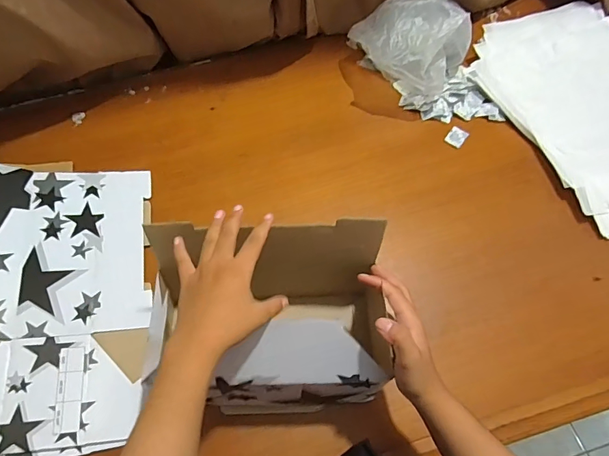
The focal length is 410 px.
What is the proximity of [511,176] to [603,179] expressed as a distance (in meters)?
0.13

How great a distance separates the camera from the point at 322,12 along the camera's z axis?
767 mm

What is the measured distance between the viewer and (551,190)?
684 millimetres

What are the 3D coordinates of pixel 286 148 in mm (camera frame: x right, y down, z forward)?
(-34, -134, 720)

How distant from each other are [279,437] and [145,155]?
1.686 ft

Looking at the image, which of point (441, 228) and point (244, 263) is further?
point (441, 228)

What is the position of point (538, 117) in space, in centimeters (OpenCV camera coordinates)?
(41.1, -19.3, 79.0)

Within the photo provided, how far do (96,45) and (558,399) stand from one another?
0.85 meters

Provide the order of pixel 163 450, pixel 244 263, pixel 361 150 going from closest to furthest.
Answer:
pixel 163 450 → pixel 244 263 → pixel 361 150

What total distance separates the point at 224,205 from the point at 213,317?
1.182ft

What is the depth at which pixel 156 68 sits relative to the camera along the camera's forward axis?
2.542 ft

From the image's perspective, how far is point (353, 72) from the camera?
0.80 metres

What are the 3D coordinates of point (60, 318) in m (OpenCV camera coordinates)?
(-0.343, 0.127, 0.541)

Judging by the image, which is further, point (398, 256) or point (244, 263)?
point (398, 256)

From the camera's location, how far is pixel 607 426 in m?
1.21

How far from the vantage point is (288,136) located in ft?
2.39

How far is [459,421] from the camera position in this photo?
15.37 inches

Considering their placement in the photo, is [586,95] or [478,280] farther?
[586,95]

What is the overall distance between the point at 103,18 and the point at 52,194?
0.28m

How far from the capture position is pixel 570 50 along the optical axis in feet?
2.62

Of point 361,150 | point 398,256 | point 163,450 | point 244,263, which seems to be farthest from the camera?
point 361,150

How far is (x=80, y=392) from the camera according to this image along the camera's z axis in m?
0.50

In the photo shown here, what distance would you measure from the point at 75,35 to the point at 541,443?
1.48 meters
